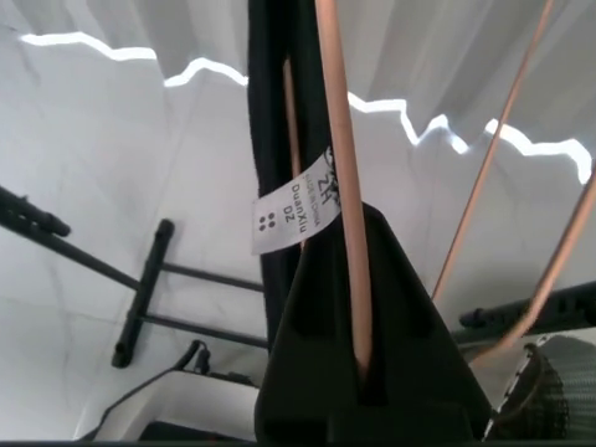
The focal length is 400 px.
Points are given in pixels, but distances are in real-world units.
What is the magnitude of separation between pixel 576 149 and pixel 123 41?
146.7 cm

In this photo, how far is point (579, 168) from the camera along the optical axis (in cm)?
123.7

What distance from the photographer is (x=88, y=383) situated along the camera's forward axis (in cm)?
103.4

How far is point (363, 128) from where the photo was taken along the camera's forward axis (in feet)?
4.178

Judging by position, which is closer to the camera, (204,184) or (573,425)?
(573,425)

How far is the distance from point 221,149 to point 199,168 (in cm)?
9.0

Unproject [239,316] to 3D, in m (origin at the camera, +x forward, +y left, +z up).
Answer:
(1.095, 0.159, -0.249)

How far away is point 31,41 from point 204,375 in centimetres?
123.8

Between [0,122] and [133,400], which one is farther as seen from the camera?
[0,122]

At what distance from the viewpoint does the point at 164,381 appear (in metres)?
0.821

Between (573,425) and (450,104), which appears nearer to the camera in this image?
(573,425)

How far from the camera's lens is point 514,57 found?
955mm

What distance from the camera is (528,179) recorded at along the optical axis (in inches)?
48.54

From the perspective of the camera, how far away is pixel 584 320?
39.7 cm

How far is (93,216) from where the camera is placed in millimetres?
1170

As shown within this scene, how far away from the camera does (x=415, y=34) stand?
3.300 feet

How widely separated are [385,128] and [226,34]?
1.819 feet

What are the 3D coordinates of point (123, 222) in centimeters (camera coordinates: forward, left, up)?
(116.6, 49.9, 0.2)

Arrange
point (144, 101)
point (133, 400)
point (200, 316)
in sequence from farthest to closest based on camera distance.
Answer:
1. point (144, 101)
2. point (200, 316)
3. point (133, 400)

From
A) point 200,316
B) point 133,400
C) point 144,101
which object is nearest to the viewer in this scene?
point 133,400

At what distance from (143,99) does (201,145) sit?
251mm

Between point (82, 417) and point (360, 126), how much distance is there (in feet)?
3.653

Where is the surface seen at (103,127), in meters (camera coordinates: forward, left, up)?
(1.258, 0.600, 0.298)
